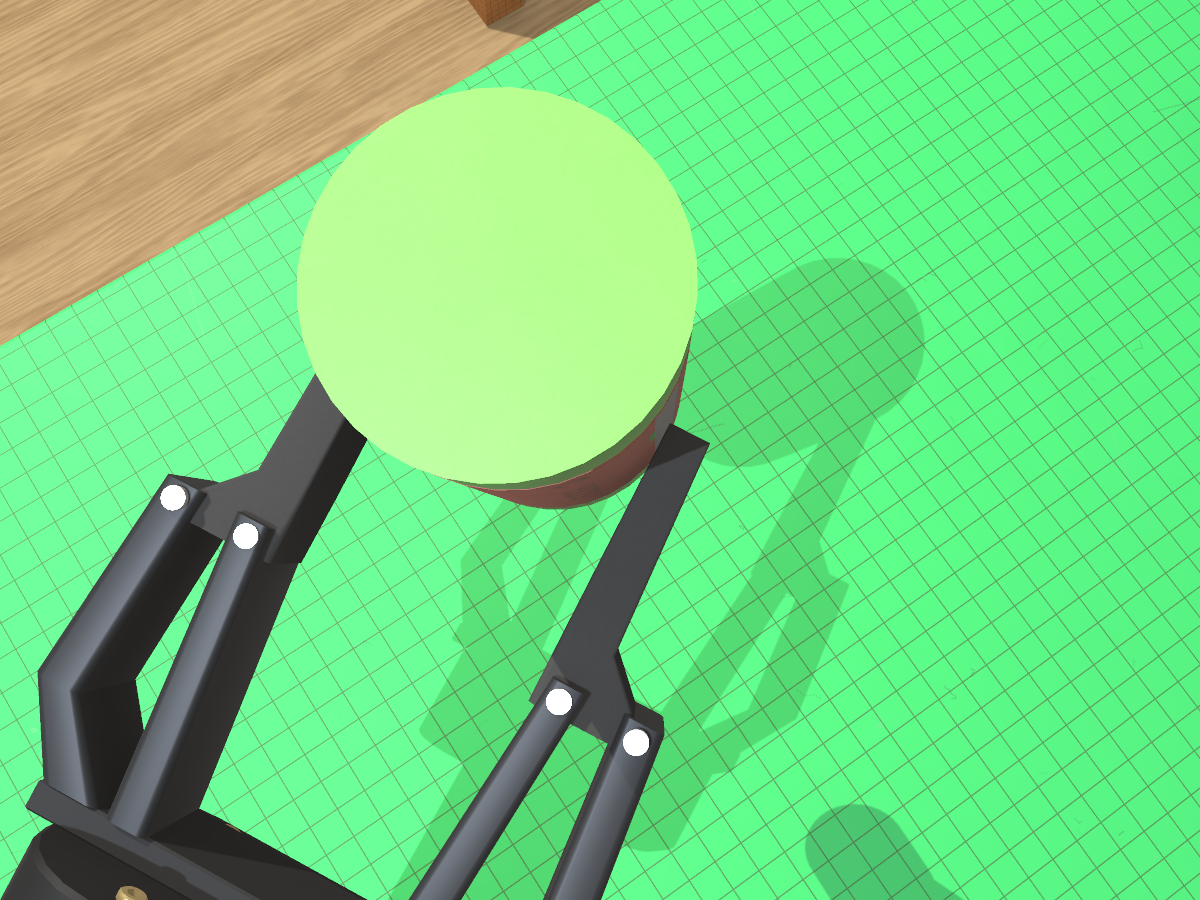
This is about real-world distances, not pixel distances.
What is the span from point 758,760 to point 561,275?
29.9cm

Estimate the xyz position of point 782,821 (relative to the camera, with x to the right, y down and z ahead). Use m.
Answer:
(0.064, 0.130, 0.408)

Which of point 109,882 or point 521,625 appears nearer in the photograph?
point 109,882

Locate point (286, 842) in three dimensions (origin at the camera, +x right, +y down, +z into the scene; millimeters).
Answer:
(-108, 135, 401)

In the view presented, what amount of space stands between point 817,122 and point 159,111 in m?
1.137

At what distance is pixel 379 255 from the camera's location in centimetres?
15.3

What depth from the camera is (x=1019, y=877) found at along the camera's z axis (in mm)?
407

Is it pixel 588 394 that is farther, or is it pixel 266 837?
pixel 266 837

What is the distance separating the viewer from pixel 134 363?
438 mm

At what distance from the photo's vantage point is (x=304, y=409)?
21.2 centimetres

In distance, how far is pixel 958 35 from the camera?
1.580ft

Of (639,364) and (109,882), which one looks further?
(109,882)

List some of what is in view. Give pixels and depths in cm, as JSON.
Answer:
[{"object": "bottle", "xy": [503, 295], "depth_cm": 15.2}]

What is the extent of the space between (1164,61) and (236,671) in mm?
447

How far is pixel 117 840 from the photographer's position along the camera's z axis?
20.6cm

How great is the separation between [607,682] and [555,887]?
0.036 m

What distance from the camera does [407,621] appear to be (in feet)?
1.377

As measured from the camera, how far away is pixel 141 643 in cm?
22.3
